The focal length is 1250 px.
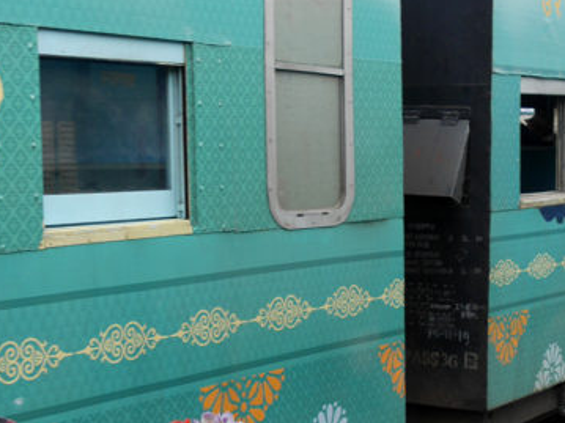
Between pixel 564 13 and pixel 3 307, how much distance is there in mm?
4045

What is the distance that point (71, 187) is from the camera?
3843mm

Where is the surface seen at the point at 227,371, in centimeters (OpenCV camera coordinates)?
(-19, 56, 435)

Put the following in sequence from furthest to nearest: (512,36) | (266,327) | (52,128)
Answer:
1. (512,36)
2. (266,327)
3. (52,128)

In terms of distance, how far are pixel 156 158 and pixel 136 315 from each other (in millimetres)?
542

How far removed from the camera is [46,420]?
12.0ft

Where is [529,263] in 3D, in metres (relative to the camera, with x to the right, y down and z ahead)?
(1.25, 0.26, 6.26)

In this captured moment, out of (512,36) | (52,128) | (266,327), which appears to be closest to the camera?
(52,128)

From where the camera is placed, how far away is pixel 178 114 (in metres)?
4.22

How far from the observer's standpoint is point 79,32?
3.85 metres

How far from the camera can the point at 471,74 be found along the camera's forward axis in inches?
233

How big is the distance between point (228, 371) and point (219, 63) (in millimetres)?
1070

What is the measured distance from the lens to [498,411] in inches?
245

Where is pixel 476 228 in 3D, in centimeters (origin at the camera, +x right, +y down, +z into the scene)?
(91, 8, 586)

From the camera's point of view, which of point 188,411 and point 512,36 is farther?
point 512,36

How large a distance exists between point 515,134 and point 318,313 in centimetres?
179

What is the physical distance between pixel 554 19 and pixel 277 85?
240cm

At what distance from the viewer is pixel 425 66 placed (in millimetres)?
6096

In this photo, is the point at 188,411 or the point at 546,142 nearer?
the point at 188,411

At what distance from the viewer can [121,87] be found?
405 centimetres

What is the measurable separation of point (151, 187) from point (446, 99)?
225 cm

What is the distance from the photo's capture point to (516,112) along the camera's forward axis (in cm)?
613

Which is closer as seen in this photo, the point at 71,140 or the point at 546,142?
the point at 71,140
